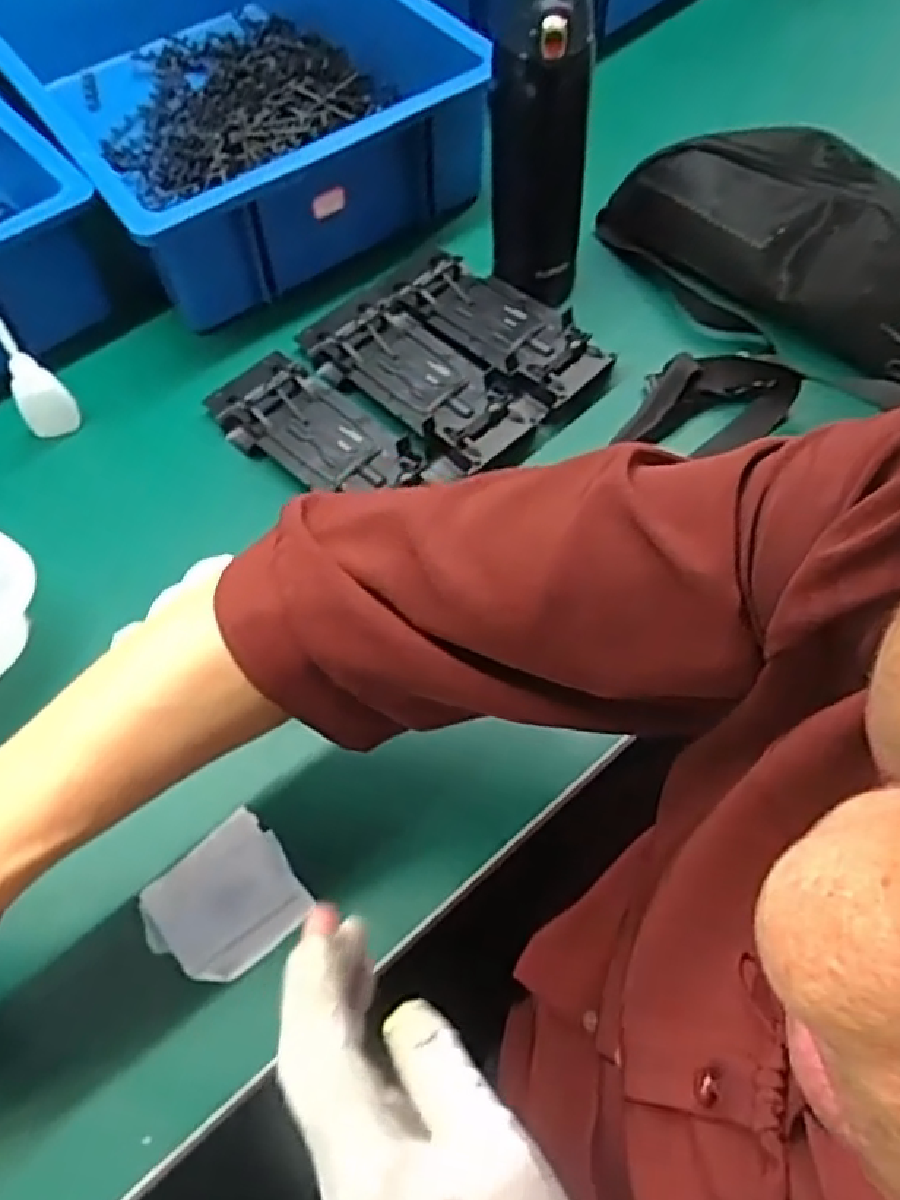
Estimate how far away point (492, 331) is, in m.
0.647
